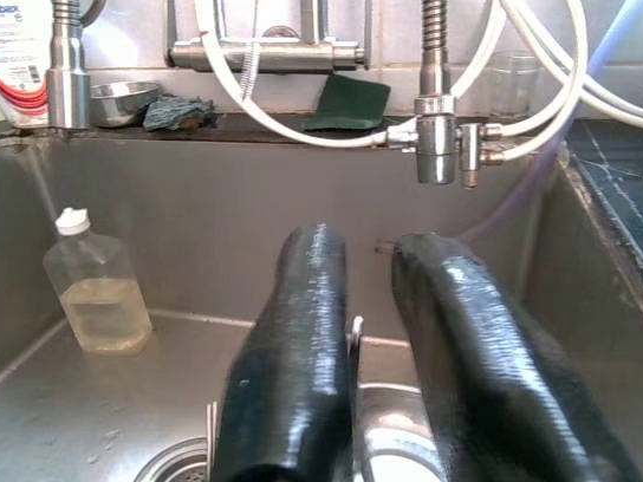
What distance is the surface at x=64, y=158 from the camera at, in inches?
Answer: 20.0 inches.
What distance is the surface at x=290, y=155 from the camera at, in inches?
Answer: 17.2 inches.
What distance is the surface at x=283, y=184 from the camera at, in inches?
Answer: 17.8 inches.
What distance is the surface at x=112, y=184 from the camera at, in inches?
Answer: 20.0 inches.
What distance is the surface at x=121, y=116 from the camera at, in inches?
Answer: 18.7 inches.
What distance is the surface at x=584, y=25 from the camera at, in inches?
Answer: 10.9 inches.
